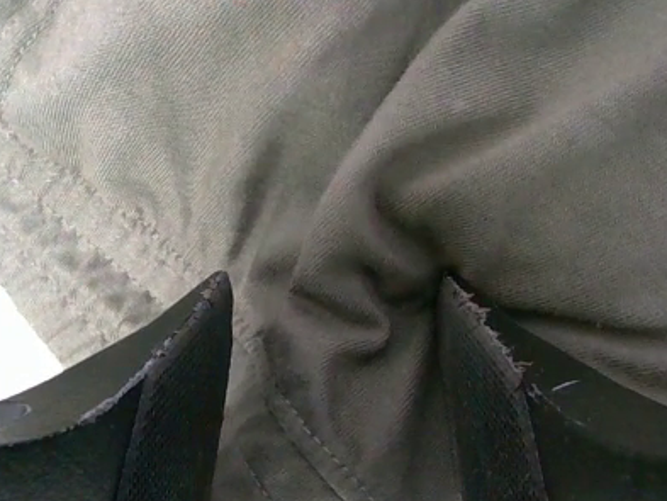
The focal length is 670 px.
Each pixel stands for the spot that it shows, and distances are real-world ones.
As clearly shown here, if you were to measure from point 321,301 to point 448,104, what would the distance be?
0.053 meters

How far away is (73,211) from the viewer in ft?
0.639

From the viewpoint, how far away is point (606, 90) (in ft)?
0.416

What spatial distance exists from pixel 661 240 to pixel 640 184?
0.012 meters

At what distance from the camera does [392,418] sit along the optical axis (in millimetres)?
149

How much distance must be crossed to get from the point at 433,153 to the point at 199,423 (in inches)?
2.87

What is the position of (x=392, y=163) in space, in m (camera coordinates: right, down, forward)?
(0.013, -0.020, 0.142)

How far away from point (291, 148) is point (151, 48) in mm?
47

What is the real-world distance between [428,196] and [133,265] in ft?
0.302

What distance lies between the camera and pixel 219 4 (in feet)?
0.520

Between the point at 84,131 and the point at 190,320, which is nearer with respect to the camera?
the point at 190,320

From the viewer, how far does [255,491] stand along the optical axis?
0.153 metres

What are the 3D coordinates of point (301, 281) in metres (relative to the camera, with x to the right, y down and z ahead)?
(-0.008, 0.006, 0.153)

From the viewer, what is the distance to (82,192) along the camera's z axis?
0.632 ft

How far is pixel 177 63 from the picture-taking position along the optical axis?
6.53 inches

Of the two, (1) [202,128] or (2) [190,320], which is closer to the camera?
(2) [190,320]

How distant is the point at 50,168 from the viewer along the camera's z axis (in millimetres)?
197

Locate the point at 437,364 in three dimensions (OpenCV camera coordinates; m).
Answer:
(0.024, 0.026, 0.152)

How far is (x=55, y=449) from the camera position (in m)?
0.069

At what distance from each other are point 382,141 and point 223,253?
54 millimetres

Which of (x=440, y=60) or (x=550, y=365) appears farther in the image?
(x=440, y=60)
